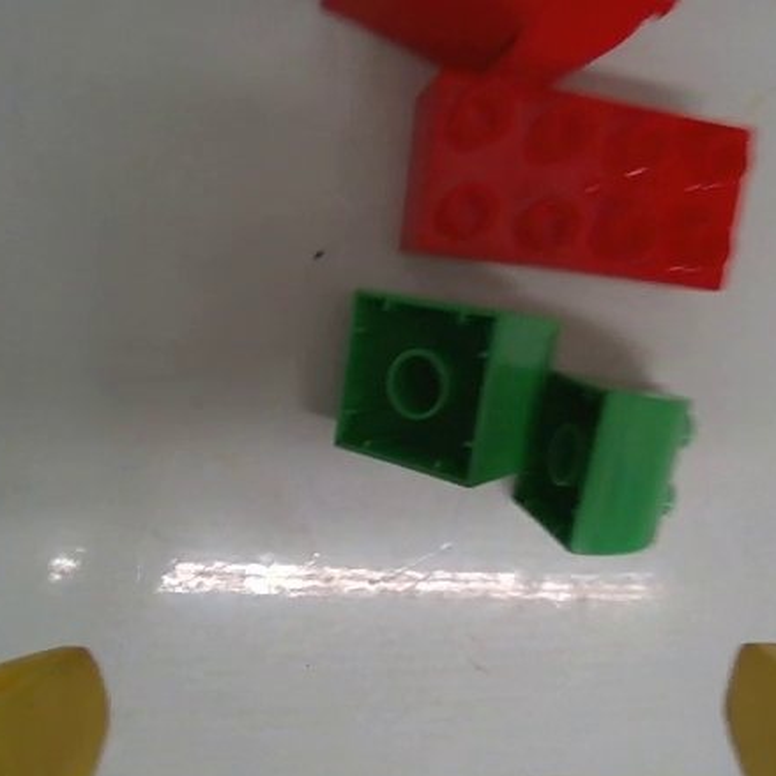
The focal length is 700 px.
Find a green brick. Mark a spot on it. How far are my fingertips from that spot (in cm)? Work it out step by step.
Where the fingertips would meet: pixel (413, 682), depth ≈ 9.4 cm
Green brick: pixel (442, 384), depth ≈ 13.2 cm
Forward = object depth − fingertip depth = 13.2 − 9.4 = 3.8 cm
Right of the fingertips ≈ 0.6 cm
Down from the fingertips ≈ -4.2 cm
Distance = √(forward² + right² + down²) = √(3.8² + 0.6² + (-4.2)²) = 5.7 cm
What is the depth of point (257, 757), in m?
0.162
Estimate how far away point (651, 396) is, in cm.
13.2
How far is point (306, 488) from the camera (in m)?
0.150
